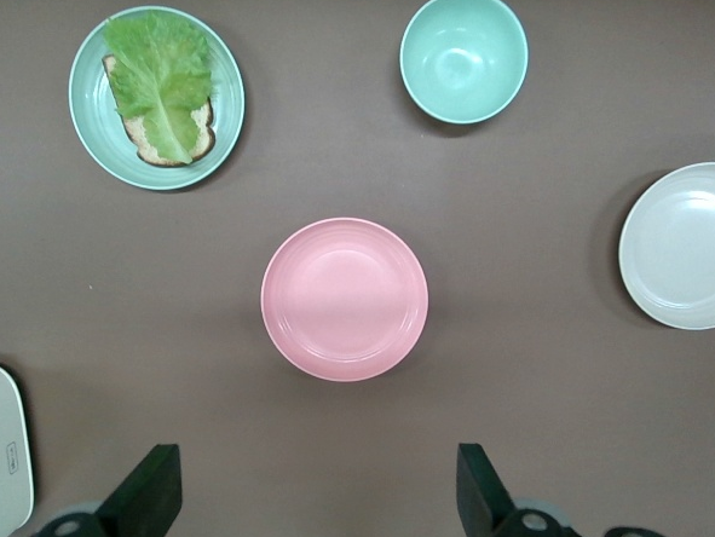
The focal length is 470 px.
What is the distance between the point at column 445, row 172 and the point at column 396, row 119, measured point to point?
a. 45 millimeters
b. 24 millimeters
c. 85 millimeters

c

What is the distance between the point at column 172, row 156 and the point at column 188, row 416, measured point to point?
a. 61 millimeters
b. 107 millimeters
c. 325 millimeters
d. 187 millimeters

c

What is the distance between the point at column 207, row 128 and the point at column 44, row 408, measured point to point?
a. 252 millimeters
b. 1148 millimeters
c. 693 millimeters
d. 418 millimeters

d

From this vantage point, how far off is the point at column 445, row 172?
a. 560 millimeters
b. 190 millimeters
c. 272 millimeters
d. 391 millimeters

a

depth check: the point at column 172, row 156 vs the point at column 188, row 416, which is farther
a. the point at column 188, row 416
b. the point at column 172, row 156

a

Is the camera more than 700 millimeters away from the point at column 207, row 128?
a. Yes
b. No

b

